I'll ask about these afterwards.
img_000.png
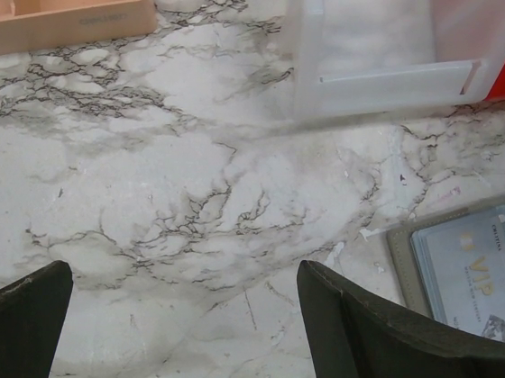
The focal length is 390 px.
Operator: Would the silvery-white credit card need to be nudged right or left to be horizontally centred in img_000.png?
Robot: Left
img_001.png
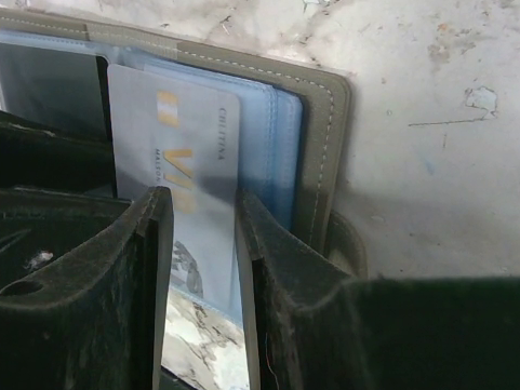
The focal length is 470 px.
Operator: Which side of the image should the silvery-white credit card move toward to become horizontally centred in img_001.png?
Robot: Right
